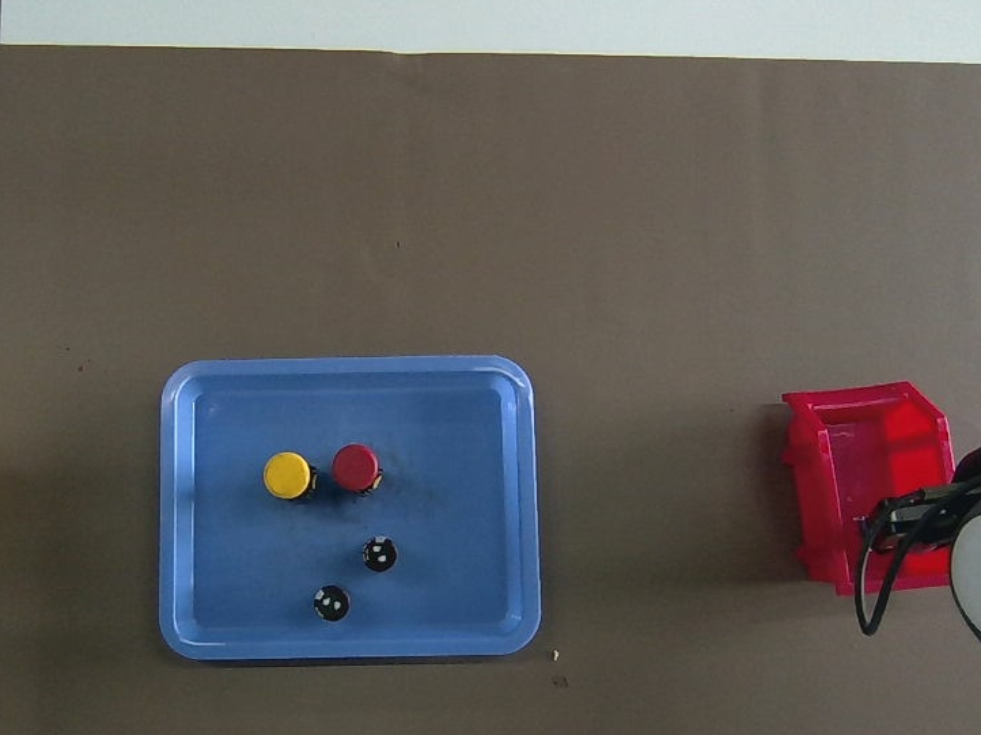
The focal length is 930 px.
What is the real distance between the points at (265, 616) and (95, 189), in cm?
43.4
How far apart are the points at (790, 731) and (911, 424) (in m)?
0.291
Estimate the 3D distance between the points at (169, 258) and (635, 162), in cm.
45.2
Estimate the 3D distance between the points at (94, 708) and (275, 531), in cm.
22.6
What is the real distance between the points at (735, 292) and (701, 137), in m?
0.153
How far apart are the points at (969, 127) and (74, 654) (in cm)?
97.2
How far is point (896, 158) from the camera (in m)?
0.885
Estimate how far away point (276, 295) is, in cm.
87.7
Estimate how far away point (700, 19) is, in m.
0.908
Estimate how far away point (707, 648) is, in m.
0.837
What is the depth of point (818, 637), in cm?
83.8
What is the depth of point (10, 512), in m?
0.844
